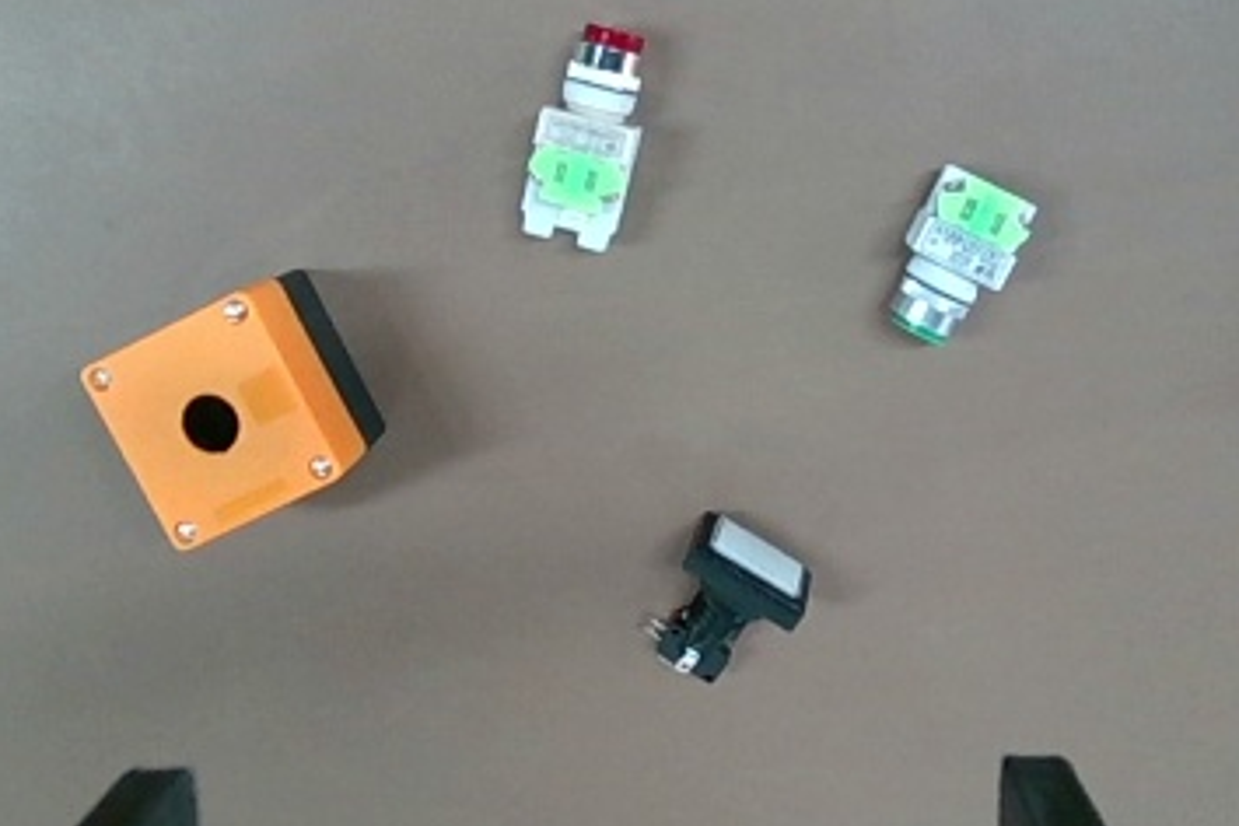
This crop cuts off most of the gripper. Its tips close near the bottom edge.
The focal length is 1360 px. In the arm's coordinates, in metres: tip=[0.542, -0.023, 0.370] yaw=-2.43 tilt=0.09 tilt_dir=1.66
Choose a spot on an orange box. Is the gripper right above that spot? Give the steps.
Orange box: at (236, 407)
Where the gripper would land: (719, 282)
Error right in the image ≈ -0.173 m
Error up in the image ≈ -0.033 m
Image right, in the arm's axes = (cos(yaw), sin(yaw)) = (cos(-2.43), sin(-2.43)) = (-0.757, -0.653)
Image up, in the arm's axes = (-sin(yaw), cos(yaw)) = (0.653, -0.757)
Move = error right × image right + error up × image up = -0.173 × (-0.757, -0.653) + (-0.033) × (0.653, -0.757) = (0.109, 0.138) m
Goal = tip + move = (0.542, -0.023) + (0.109, 0.138) = (0.651, 0.115) m
Length of the move = √(0.109² + 0.138²) = 0.176 m
Lined up (within 0.02 m)? 0.176 ≥ 0.02, so no
